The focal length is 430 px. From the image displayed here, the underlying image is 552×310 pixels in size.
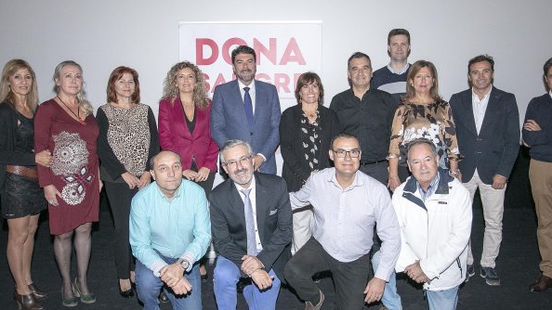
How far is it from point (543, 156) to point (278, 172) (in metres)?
2.74

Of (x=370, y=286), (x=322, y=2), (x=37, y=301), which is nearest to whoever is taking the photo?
(x=370, y=286)

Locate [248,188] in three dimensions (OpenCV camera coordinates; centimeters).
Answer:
(-17, 21, 266)

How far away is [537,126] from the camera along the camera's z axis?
10.2 feet

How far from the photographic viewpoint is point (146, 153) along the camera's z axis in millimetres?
3094

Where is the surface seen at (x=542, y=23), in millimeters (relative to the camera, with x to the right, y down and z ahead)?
(2995, -1479, 4820)

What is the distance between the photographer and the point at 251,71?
335 centimetres

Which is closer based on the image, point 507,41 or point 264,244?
point 264,244

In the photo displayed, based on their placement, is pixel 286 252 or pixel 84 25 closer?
pixel 286 252

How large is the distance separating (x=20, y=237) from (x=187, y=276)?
1168mm

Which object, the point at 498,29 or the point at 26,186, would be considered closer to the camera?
the point at 26,186

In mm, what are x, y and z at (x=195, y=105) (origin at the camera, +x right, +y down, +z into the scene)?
(-613, -379, 3292)

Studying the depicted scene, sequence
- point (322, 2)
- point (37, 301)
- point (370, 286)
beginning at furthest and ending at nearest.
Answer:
point (322, 2)
point (37, 301)
point (370, 286)

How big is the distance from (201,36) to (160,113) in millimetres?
1902

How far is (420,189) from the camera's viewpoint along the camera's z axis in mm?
2618

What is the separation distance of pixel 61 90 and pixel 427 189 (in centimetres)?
244

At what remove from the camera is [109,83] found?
3104 mm

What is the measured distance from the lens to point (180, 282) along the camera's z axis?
2.44 m

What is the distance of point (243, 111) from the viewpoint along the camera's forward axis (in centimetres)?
335

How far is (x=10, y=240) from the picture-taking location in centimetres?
287

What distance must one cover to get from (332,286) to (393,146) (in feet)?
3.80

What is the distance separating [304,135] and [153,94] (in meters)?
2.48

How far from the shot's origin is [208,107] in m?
3.35
